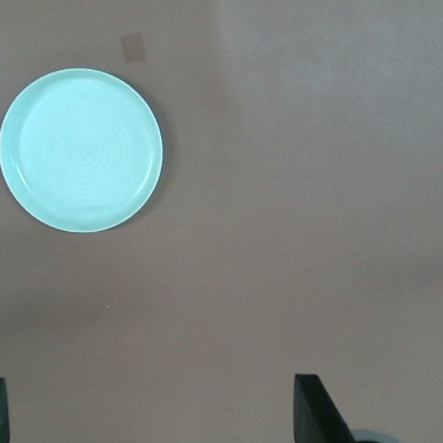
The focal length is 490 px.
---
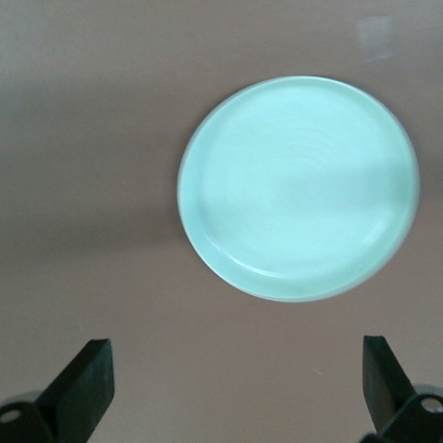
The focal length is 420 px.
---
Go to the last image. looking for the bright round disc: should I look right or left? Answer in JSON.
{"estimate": "right"}

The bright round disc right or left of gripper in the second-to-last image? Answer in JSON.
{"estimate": "left"}

